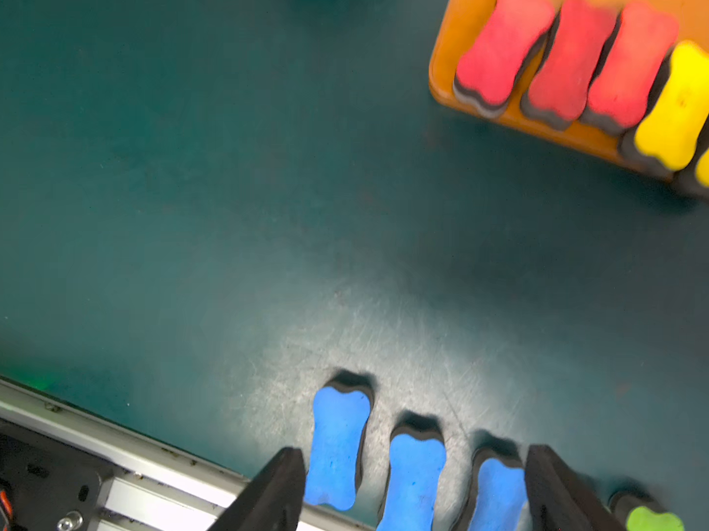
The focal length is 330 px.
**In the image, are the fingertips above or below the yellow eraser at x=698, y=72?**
below

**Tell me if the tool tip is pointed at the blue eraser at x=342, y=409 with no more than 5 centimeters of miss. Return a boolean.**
false

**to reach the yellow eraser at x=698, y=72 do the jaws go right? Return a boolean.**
true

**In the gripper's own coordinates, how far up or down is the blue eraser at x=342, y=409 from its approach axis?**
77 millimeters down

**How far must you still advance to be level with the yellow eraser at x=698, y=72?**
183 millimeters

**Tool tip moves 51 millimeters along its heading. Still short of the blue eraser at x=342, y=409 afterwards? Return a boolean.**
true

